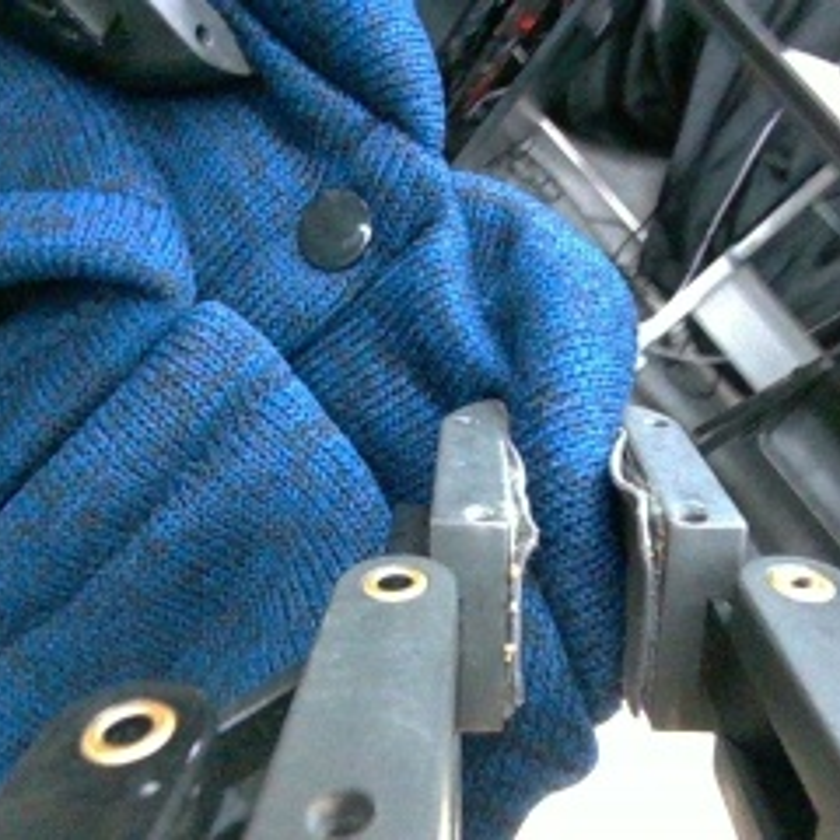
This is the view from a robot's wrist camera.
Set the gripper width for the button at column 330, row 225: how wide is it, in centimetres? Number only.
1.1
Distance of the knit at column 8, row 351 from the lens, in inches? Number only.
4.3
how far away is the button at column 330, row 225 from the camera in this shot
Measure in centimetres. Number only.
11.2
